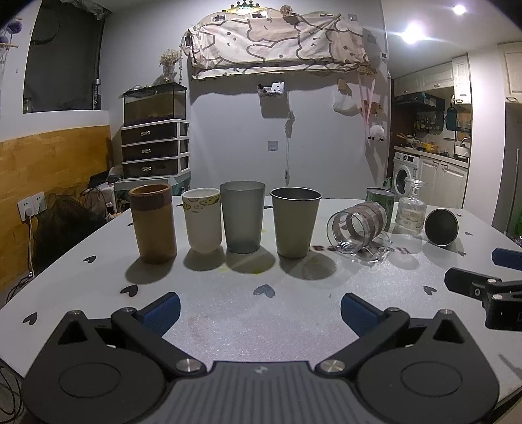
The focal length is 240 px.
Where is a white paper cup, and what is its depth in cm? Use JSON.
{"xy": [202, 204], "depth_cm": 35.3}
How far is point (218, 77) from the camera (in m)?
1.034
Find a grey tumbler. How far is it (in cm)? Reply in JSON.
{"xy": [241, 198], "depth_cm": 35.9}
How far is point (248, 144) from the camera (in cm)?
121.0
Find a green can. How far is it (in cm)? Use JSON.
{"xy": [383, 196], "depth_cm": 47.4}
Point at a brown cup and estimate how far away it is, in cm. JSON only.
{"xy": [151, 202], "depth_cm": 32.4}
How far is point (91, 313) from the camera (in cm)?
24.3
